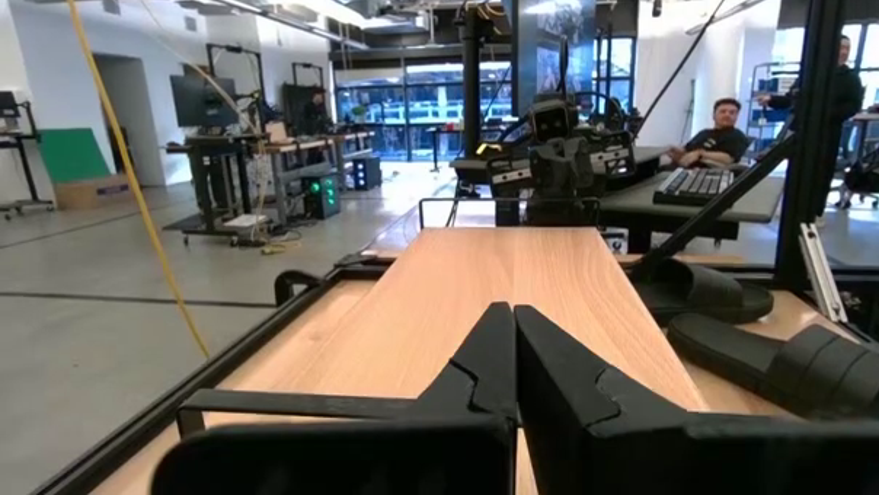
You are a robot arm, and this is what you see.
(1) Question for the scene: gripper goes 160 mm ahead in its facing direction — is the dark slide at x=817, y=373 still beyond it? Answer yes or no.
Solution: Yes
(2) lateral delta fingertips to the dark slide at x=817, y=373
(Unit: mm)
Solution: 298 mm to the right
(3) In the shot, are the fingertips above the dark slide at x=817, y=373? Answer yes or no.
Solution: Yes
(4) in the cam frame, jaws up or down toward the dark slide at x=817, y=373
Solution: Down
